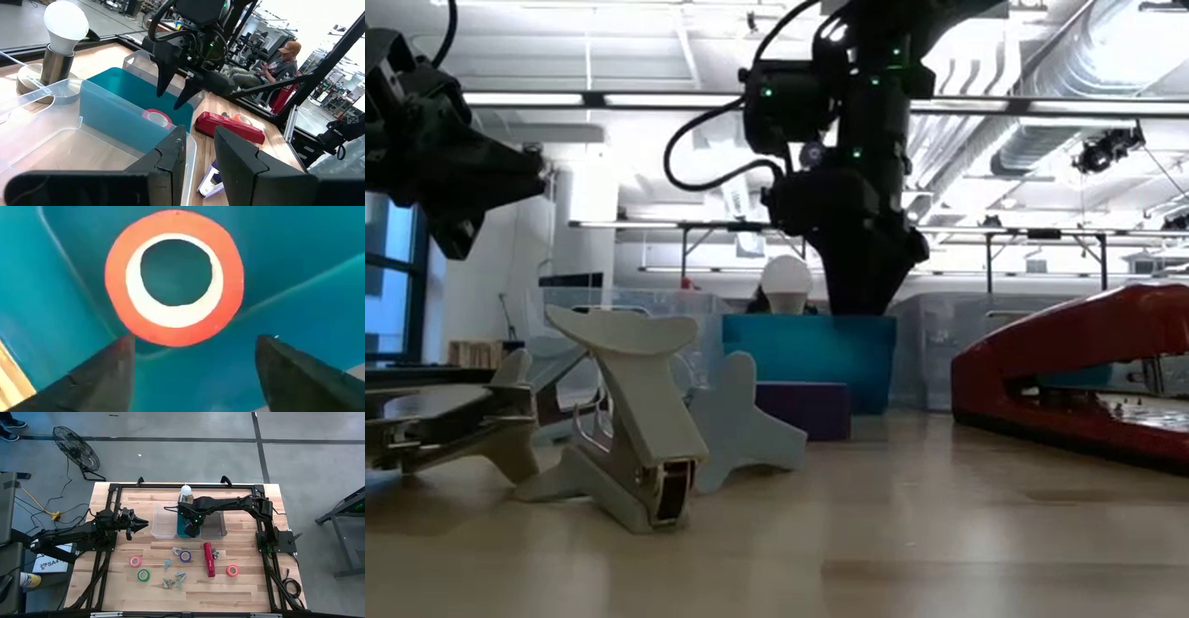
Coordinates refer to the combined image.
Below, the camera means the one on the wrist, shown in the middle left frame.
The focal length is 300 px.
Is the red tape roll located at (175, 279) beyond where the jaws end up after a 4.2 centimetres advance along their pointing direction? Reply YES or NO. YES
